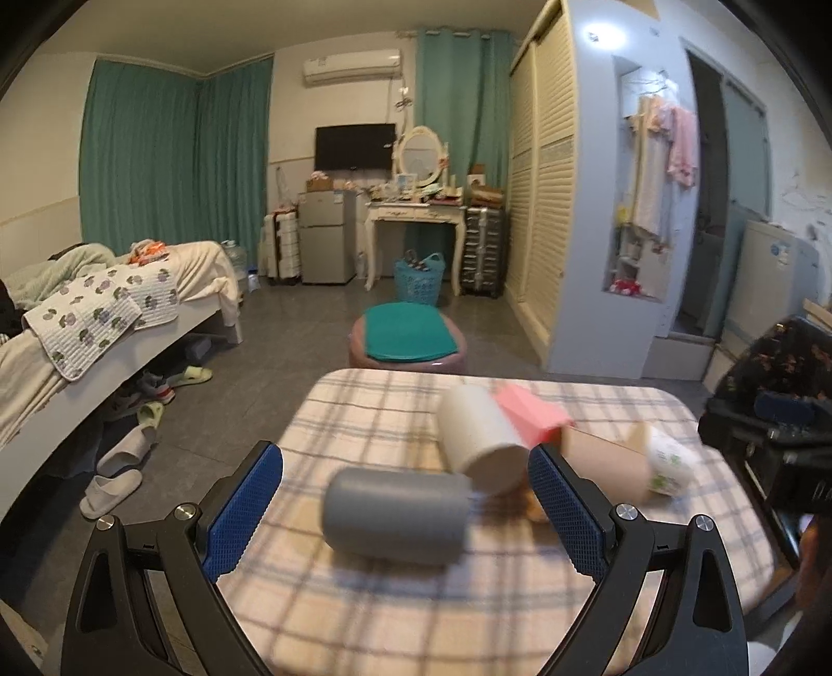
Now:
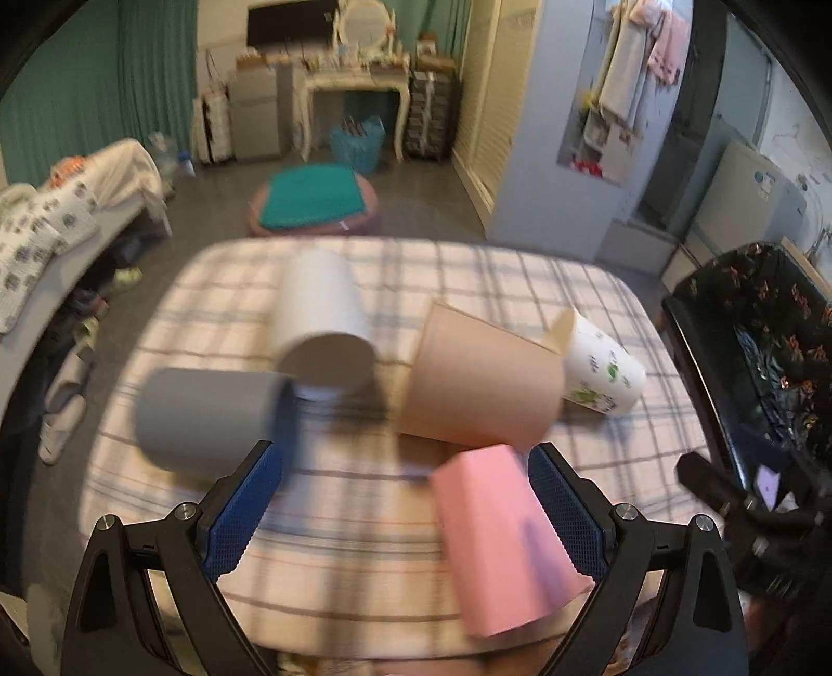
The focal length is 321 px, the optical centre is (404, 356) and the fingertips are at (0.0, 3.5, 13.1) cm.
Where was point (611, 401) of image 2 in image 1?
[676, 483]
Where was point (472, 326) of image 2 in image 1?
[590, 439]
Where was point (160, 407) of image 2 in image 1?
[355, 501]
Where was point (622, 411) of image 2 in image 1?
[683, 491]
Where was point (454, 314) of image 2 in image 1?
[577, 432]
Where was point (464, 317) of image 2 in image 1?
[584, 433]
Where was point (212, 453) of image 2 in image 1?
[422, 537]
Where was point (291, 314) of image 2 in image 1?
[472, 432]
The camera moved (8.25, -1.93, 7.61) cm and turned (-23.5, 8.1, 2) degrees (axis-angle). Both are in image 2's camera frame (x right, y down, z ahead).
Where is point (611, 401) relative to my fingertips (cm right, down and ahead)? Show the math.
Same point in image 1: (676, 483)
Lens distortion: too large to triangulate
Estimated depth ≈ 20.4 cm
Right of the camera ≈ 15.7 cm
Down from the camera ≈ 3.4 cm
From the fingertips = (right, down, depth) - fingertips = (15.7, 3.4, 20.4) - (0.0, 3.5, 13.1) = (15.7, -0.1, 7.3) cm
Would closing now pinch that exact spot? no
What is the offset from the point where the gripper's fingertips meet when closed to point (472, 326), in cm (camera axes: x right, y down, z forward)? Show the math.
Same point in image 1: (590, 439)
Lens distortion: too large to triangulate
Estimated depth ≈ 17.4 cm
Right of the camera = (x - centre x) * depth / focal length = (472 - 404) * 17.4 / 321 = 3.7 cm
Down from the camera = (y - centre y) * depth / focal length = (326 - 356) * 17.4 / 321 = -1.6 cm
From the fingertips = (right, down, depth) - fingertips = (3.7, -1.6, 17.4) - (0.0, 3.5, 13.1) = (3.7, -5.1, 4.3) cm
Would closing now pinch that exact spot? no
